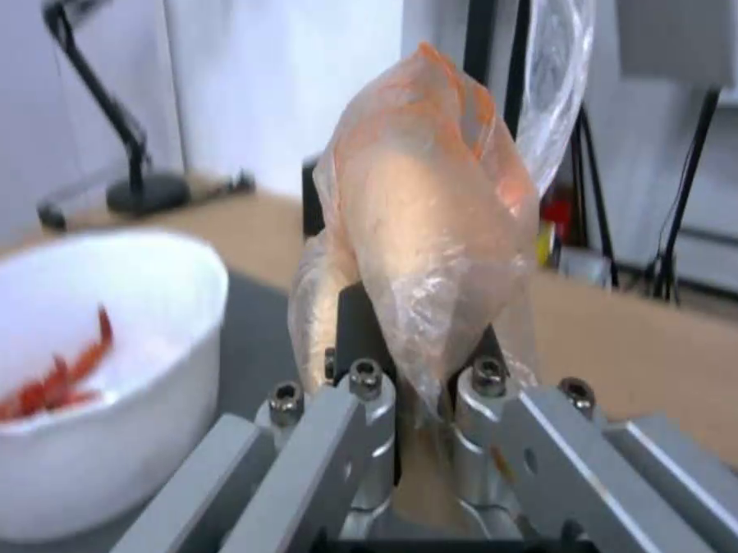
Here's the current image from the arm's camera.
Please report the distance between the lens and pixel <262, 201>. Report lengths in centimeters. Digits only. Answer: 80.4
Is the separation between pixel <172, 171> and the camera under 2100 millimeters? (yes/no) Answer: yes
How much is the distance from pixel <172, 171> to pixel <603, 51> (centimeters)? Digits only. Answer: 228.8
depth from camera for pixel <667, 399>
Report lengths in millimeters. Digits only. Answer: 402
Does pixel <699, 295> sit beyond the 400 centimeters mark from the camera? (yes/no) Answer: no
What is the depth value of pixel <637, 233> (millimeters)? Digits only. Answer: 2371
